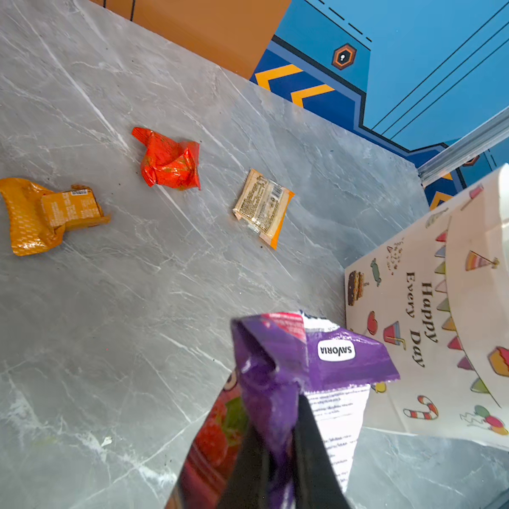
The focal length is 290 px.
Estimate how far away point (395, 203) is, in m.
0.671
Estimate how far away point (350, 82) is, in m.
0.580
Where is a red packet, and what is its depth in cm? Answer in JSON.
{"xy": [169, 165], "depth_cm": 33.1}
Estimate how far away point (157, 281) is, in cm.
31.2
